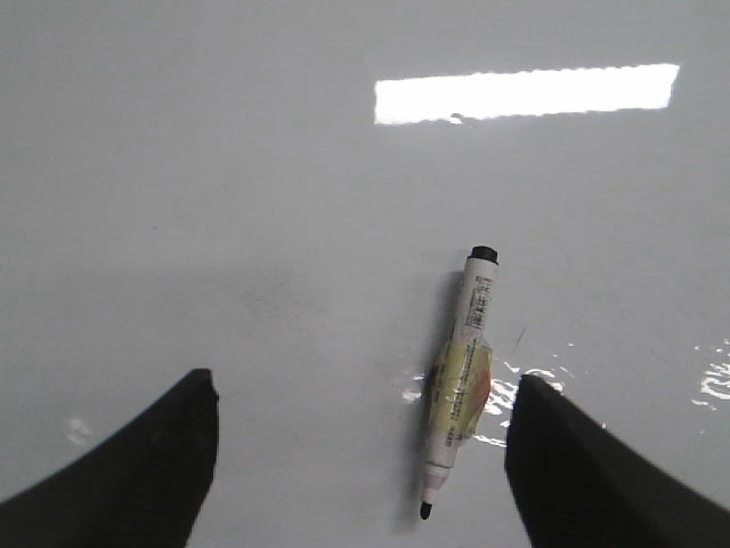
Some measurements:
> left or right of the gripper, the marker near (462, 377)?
right
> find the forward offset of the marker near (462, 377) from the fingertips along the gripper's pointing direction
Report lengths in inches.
roughly 5.0 inches
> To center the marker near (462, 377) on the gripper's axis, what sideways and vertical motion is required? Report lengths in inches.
right by 1.9 inches, down by 3.0 inches
